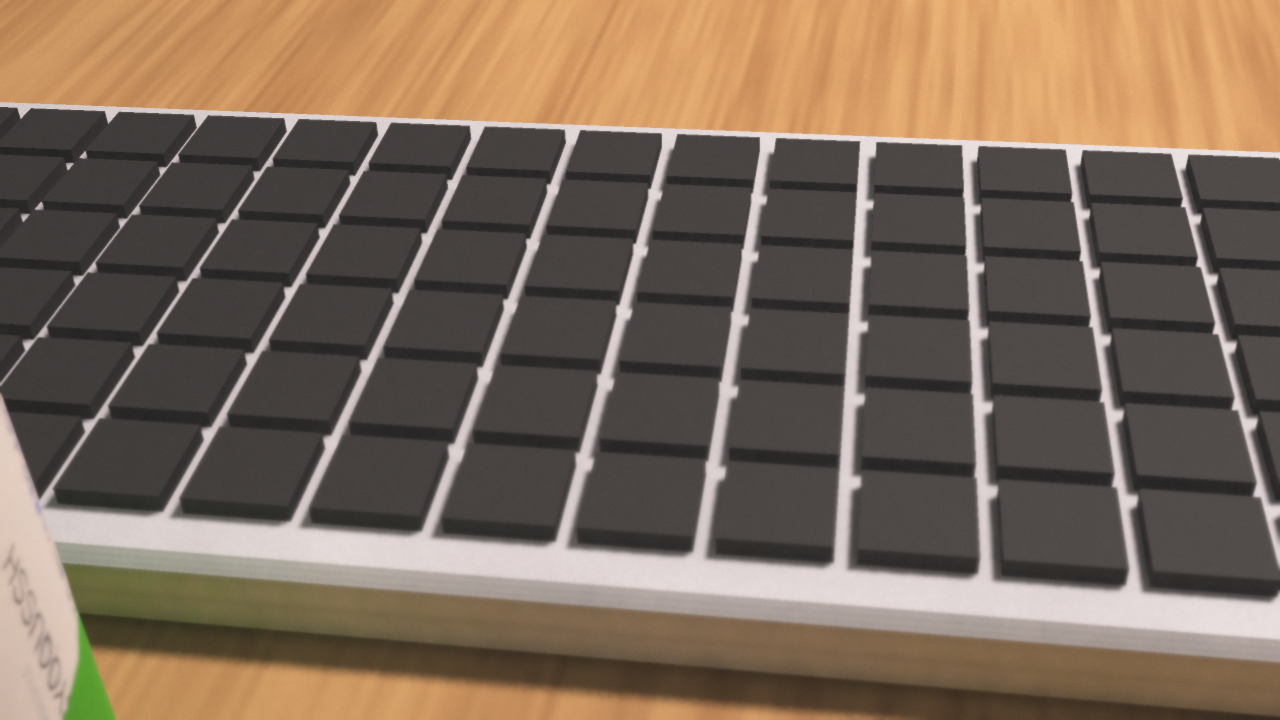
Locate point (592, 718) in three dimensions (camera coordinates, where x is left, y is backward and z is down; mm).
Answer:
(6, -206, 48)

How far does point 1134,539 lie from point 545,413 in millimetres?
85

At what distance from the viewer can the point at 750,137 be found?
29.6 centimetres

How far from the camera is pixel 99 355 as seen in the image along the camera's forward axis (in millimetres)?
246

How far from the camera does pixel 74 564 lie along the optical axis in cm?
21.5

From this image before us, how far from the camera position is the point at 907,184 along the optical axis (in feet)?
0.918

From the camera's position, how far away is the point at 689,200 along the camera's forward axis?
0.912ft

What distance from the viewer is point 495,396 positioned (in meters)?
0.234

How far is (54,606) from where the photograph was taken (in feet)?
0.515

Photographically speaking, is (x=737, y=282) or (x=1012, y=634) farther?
(x=737, y=282)

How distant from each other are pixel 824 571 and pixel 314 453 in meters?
0.076

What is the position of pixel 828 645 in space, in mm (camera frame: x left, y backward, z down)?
(-25, -203, 38)

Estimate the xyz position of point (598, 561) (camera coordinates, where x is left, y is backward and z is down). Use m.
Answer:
(0.006, -0.209, 0.027)

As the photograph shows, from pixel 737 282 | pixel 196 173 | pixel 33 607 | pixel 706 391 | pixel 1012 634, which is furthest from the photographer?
pixel 196 173

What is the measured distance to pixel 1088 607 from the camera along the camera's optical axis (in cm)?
20.0

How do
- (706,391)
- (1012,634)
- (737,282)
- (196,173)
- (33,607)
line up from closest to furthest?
(33,607) < (1012,634) < (706,391) < (737,282) < (196,173)

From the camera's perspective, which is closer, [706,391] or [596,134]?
[706,391]

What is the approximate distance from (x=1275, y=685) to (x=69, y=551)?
0.162 meters

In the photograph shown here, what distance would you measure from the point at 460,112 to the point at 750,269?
106mm

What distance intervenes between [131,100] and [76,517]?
0.530 feet

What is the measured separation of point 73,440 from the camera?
232 mm

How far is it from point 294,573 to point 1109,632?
0.355 ft

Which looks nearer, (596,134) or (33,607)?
(33,607)
